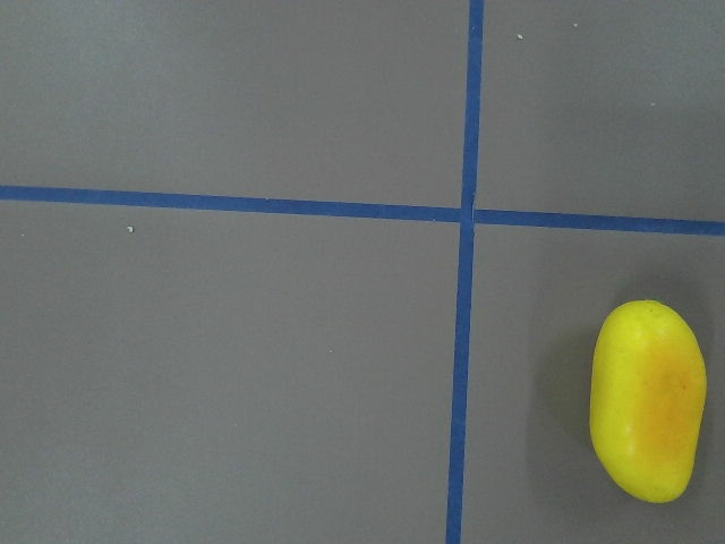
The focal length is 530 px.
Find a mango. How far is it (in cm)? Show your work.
Position in the image: (648, 371)
Opposite edges: (637, 497), (657, 302)
Apparent size = √((657 - 637)² + (497 - 302)²) = 196 px
Physical size ≈ 12.2 cm
Depth = focal length · physical size / apparent size = 530 · 12.2 / 196 = 33.0 cm
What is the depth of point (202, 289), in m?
0.366
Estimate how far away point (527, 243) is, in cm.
36.3
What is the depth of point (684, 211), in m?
0.362
